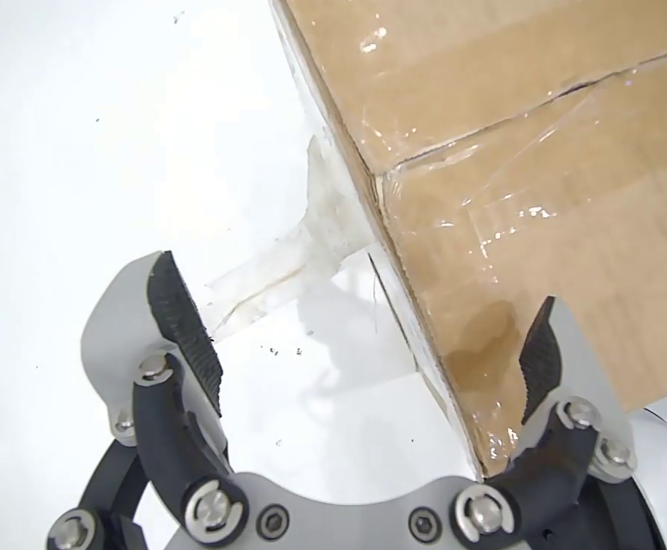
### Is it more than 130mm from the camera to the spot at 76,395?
yes

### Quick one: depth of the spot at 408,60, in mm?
Roughly 132mm.

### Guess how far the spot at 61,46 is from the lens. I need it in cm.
Its depth is about 31.5cm.

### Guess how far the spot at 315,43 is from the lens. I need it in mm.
133mm or so.

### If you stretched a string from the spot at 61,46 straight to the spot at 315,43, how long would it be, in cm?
That's roughly 32.8cm.

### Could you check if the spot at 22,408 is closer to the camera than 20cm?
no

